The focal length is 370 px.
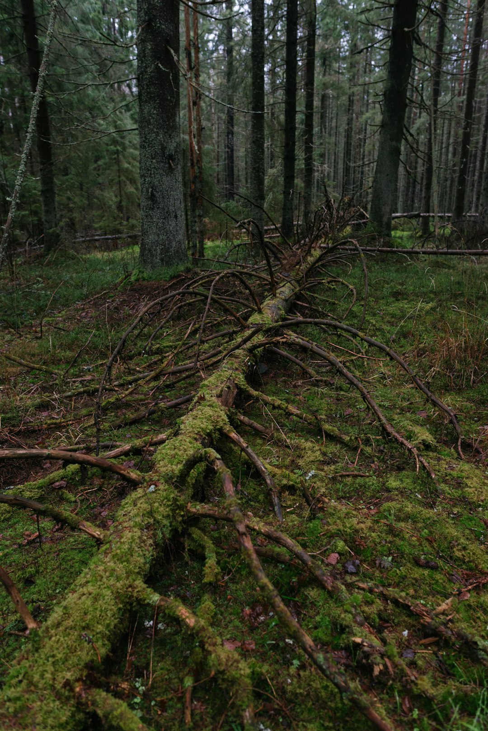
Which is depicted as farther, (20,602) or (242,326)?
(242,326)

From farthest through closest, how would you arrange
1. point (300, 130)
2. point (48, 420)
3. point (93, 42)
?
point (300, 130) → point (93, 42) → point (48, 420)

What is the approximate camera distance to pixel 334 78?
22.1 metres

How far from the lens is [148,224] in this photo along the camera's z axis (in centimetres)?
628

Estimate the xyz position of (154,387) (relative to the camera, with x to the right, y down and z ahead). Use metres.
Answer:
(-0.80, 0.20, 3.36)

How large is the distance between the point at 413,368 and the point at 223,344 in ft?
6.28

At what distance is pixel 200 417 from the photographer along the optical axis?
87.3 inches

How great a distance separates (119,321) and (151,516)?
13.8 ft

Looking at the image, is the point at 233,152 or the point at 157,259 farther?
the point at 233,152

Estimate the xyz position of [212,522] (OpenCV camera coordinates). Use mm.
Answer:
(-173, 854, 2035)

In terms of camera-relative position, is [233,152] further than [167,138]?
Yes

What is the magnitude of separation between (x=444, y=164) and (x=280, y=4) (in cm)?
2460

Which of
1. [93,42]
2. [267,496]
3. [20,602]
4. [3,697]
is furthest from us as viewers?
[93,42]

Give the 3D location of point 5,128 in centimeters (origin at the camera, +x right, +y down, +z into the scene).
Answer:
(-910, -905, 1428)

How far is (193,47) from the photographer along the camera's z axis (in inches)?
329

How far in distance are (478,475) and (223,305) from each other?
6.65 feet

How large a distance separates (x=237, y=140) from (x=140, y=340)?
3820 cm

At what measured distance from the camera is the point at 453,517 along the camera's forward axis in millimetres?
2020

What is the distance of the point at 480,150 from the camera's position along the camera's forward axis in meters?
21.1

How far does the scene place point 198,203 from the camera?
8.11 metres

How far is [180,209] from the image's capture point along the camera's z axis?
6457 millimetres

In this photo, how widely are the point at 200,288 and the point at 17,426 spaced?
204cm

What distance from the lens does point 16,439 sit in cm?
283
